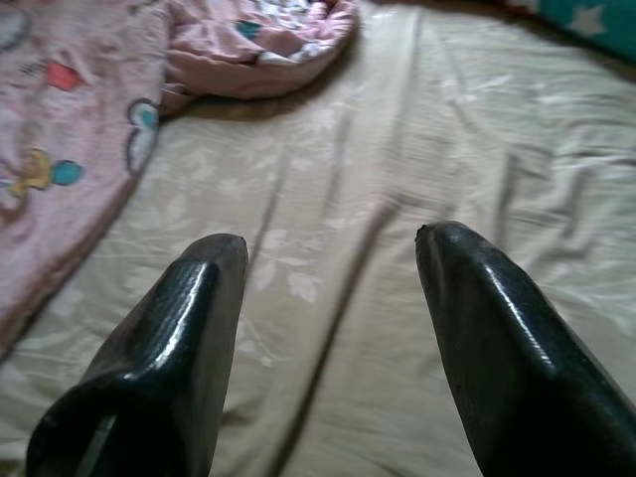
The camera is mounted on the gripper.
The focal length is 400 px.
| pixel 310,361 depth estimate | 14.4 inches |
| d(pixel 238,41, pixel 95,122) | 10.1 inches |
| nearest pick (pixel 95,122, pixel 55,371) | pixel 55,371 |
| estimated depth of pixel 303,49 | 26.0 inches |
| pixel 41,268 z-depth | 16.2 inches |
| measured depth of pixel 329,155 | 22.4 inches |
| distance from camera to pixel 238,41 | 25.5 inches |
